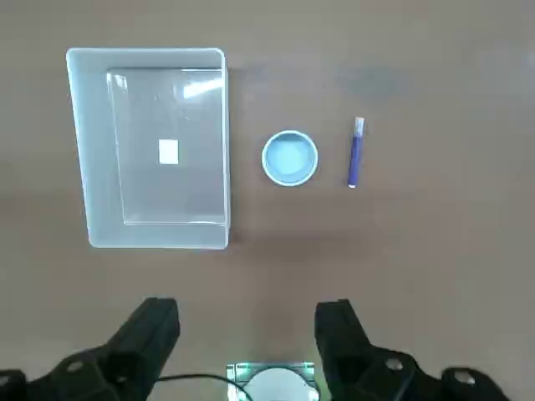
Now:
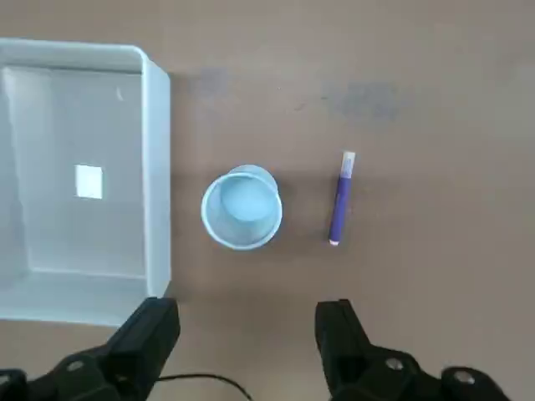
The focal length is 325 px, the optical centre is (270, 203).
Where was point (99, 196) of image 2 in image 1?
[176, 162]
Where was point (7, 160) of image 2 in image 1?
[112, 138]
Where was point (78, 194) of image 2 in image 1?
[160, 161]
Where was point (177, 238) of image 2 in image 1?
[235, 190]
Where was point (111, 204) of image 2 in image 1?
[187, 167]
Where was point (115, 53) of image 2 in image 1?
[202, 53]
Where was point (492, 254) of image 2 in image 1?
[470, 188]
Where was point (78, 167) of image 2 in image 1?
[160, 141]
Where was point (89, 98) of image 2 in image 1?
[169, 88]
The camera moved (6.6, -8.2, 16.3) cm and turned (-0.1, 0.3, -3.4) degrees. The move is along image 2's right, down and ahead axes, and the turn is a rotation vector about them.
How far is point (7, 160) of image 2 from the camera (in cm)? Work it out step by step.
In image 1: (112, 138)
Lens distortion: small
With the camera's turn undone = (112, 138) rotated by (0.1, -0.3, 3.4) degrees = (114, 128)
Shift in x = 114 − 7 = 107 px
Pixels from centre = 114 − 270 = -156 px
Depth = (focal length × move right − pixels from centre × move ahead) / shift = (325 × 6.6 − (-156) × 16.3) / 107 = (2145 − (-2542.8)) / 107 = 4687.8 / 107 = 43.8 cm
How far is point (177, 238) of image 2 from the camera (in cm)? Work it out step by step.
In image 1: (235, 190)
Lens distortion: small
With the camera's turn undone = (235, 190) rotated by (0.1, -0.3, 3.4) degrees = (234, 187)
Shift in x = 234 − 177 = 57 px
Pixels from centre = 234 − 270 = -36 px
Depth = (focal length × move right − pixels from centre × move ahead) / shift = (325 × 6.6 − (-36) × 16.3) / 57 = (2145 − (-586.8)) / 57 = 2731.8 / 57 = 47.9 cm
